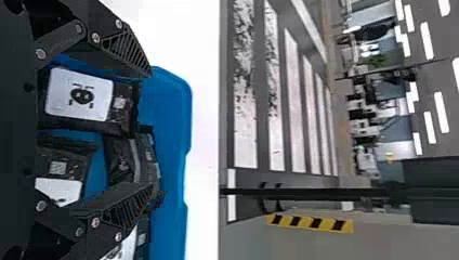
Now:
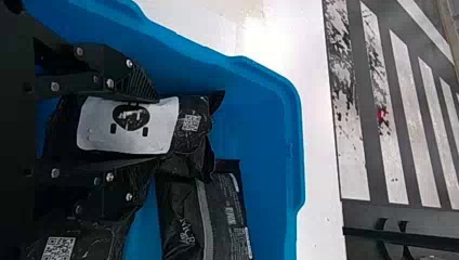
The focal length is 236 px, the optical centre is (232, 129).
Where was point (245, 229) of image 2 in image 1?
[156, 163]
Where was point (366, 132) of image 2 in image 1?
[259, 113]
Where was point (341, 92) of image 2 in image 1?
[242, 78]
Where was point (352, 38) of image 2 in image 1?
[255, 30]
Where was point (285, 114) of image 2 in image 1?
[182, 101]
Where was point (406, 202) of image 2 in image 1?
[282, 169]
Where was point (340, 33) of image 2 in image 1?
[245, 24]
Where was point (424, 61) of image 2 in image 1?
[307, 59]
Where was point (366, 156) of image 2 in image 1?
[257, 133]
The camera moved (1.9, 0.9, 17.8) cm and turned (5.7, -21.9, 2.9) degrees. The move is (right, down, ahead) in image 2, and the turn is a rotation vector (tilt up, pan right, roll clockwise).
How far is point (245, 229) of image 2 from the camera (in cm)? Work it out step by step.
Same point in image 1: (156, 163)
Lens distortion: small
Corrected for the turn = (156, 163) rotated by (-5.7, 21.9, -2.9) degrees = (251, 187)
Shift in y = 187 − 229 = -42 px
Pixels from centre = 187 − 129 = 58 px
Depth = (focal length × move down − pixels from centre × move ahead) ÷ shift = (236 × 0.9 − 58 × 17.8) ÷ (-42) = (212.4 − 1032.4) ÷ (-42) = -820 ÷ (-42) = 19.5 cm
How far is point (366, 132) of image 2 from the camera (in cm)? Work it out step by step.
Same point in image 1: (259, 113)
Lens distortion: small
Corrected for the turn = (259, 113) rotated by (-5.7, 21.9, -2.9) degrees = (359, 132)
Shift in x = 359 − 366 = -7 px, too small to triangulate
Depth ≈ 212.9 cm
